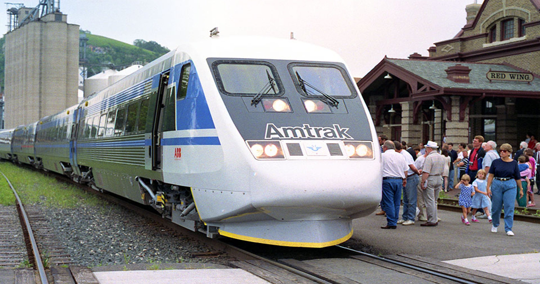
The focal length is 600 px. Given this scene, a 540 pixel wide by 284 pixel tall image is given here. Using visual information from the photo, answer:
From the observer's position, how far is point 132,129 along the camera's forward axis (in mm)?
10703

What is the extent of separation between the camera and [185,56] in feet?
27.9

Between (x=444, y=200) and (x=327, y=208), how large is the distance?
9195 mm

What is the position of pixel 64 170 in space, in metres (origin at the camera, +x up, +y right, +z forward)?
(-0.99, -7.08, 20.50)

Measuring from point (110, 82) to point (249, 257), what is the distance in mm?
62152

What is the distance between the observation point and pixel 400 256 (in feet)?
25.2

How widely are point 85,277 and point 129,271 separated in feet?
1.69

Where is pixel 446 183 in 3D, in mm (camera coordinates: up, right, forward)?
(-1192, 5064, 17094)

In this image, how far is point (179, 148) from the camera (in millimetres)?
8305

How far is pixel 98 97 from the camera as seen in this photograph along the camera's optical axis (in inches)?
590

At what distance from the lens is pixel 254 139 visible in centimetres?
715

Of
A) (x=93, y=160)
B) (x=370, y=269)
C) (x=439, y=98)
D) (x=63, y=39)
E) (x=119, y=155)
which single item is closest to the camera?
(x=370, y=269)

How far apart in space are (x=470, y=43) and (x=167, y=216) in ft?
83.6

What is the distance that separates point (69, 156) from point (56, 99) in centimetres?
5539

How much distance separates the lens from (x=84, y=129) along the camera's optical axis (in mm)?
16188

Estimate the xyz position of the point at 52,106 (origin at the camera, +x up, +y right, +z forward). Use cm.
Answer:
(412, -2555, 7012)

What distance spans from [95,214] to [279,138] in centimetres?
710

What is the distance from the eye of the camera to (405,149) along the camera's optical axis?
14.2m

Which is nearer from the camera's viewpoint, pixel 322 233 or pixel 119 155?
pixel 322 233

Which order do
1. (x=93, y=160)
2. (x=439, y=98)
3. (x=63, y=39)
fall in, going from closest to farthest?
(x=93, y=160) → (x=439, y=98) → (x=63, y=39)

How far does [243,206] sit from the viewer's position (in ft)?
23.2

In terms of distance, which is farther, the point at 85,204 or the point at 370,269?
the point at 85,204

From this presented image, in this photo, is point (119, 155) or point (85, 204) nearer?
point (119, 155)
